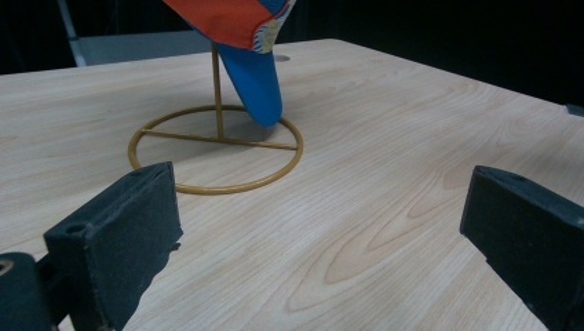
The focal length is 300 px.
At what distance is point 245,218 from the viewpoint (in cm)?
20.7

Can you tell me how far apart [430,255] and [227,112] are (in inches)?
10.08

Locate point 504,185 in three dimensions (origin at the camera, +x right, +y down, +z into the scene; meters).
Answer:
(0.055, 0.005, 0.076)

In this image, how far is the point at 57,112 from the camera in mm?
318

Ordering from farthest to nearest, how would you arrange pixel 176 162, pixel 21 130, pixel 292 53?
pixel 292 53, pixel 21 130, pixel 176 162

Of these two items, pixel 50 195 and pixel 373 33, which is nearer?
pixel 50 195

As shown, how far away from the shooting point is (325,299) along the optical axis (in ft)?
0.53

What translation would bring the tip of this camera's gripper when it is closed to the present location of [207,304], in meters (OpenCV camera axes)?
(-0.053, 0.064, 0.041)

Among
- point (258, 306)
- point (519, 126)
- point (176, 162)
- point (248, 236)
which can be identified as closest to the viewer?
point (258, 306)

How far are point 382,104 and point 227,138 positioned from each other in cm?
22.5

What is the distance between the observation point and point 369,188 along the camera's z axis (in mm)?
246

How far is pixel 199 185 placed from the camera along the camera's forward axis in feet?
0.76

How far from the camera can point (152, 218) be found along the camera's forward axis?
7.5cm

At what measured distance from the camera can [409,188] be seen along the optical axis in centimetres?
25.1

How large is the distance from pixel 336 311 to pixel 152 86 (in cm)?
37.1

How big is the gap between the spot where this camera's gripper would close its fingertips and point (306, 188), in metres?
0.13

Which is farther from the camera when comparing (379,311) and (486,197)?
(379,311)

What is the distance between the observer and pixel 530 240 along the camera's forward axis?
0.228ft

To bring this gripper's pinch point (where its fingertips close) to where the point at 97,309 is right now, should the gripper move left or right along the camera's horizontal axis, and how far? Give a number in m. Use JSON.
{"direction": "left", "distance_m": 0.048}

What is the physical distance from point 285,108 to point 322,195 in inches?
6.55

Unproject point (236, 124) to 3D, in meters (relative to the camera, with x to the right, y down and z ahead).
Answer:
(-0.060, -0.044, 0.323)

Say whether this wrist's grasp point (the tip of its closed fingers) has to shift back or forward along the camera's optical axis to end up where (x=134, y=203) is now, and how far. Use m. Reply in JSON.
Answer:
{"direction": "back", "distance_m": 0.046}

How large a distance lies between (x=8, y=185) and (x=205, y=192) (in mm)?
143

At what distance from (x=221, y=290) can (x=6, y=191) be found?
180mm

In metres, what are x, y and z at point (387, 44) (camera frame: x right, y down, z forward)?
(0.439, -0.556, 1.369)

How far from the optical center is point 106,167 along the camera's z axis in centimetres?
24.4

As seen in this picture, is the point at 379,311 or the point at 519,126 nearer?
the point at 379,311
